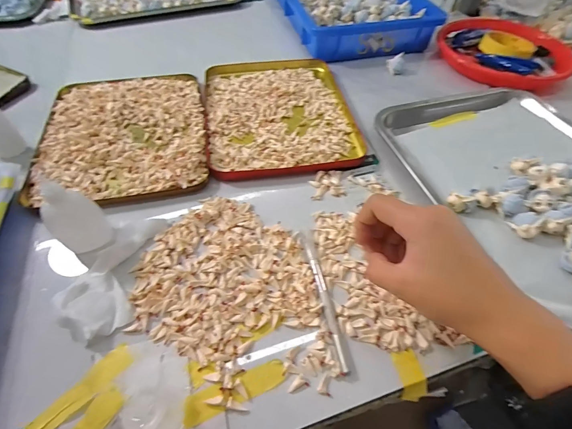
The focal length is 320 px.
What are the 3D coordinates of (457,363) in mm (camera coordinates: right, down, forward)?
(144, 126, 265)

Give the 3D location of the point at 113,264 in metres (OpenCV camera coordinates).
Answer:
(-0.164, 0.048, 0.300)

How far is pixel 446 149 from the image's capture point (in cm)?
42.1

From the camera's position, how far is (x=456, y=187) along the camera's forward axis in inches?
14.44

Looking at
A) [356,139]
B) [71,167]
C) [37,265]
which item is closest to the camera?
[37,265]

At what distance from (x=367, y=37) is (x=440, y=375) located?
504mm

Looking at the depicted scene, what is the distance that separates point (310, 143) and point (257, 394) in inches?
11.24

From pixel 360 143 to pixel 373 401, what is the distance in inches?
11.77

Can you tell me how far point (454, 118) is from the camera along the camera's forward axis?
18.21 inches

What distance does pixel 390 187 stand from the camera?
37.8cm

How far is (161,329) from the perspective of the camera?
0.886 feet

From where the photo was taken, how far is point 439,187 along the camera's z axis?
1.198ft

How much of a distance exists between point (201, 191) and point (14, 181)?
0.664ft

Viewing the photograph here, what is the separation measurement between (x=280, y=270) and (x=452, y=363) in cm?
16.7

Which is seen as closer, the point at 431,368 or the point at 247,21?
the point at 431,368

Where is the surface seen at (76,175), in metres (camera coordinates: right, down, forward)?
(-0.238, -0.045, 0.360)

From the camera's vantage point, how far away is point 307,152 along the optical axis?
1.301ft

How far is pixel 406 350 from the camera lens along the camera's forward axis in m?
0.267

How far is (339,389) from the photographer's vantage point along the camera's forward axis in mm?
249

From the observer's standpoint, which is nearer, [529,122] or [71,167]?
[71,167]

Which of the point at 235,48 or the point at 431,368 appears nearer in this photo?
the point at 431,368

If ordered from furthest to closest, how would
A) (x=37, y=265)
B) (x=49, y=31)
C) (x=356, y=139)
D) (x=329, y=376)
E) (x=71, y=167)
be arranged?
1. (x=49, y=31)
2. (x=356, y=139)
3. (x=71, y=167)
4. (x=37, y=265)
5. (x=329, y=376)

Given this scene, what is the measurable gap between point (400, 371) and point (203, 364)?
16.0cm
